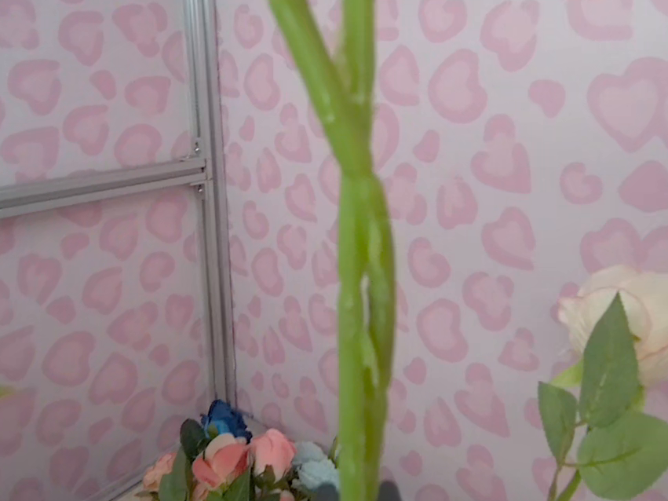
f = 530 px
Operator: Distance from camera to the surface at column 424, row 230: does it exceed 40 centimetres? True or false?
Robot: true
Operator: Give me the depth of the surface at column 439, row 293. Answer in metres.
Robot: 0.627 metres
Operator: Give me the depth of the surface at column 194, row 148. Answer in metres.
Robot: 0.806 metres
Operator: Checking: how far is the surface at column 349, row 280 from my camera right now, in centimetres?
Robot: 7.0 centimetres
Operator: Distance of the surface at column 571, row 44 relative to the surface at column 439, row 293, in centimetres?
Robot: 29.0 centimetres
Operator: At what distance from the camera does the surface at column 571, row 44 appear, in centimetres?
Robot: 47.6 centimetres
